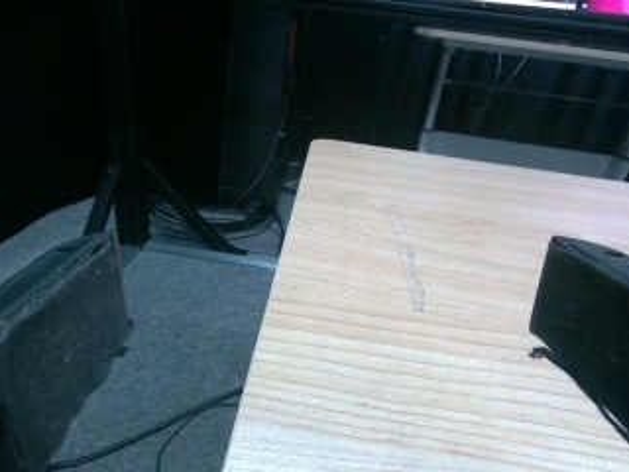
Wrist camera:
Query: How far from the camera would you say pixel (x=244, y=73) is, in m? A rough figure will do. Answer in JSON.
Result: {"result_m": 1.15}
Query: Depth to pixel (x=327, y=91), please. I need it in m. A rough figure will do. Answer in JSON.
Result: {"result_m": 1.21}
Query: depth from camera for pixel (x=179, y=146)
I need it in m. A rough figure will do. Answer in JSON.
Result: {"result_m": 1.19}
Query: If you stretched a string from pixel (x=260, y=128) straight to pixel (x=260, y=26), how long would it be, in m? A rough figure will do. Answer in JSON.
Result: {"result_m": 0.27}
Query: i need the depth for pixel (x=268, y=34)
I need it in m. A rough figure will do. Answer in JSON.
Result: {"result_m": 1.10}
